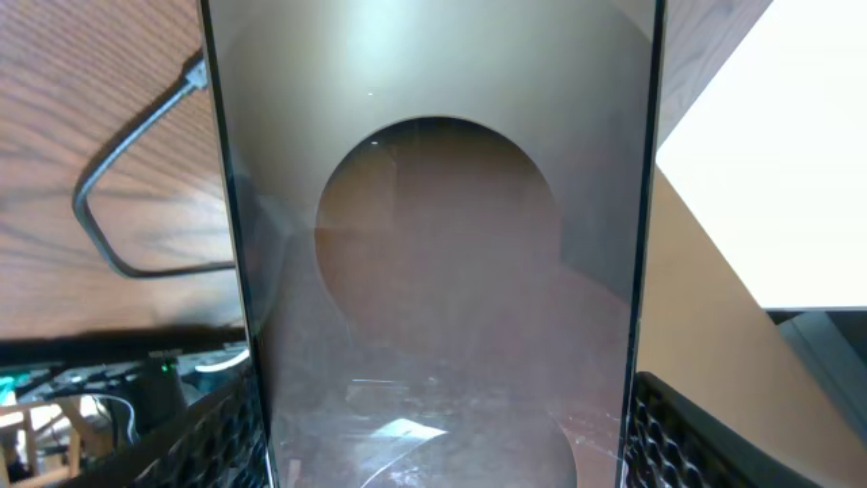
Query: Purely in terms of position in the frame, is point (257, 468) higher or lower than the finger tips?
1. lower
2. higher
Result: 1
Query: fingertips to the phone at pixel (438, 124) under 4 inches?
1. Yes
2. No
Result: 1
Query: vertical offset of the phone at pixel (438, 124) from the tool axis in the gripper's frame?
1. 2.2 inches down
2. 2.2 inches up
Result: 2
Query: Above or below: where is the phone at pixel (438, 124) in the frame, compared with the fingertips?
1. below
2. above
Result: 2
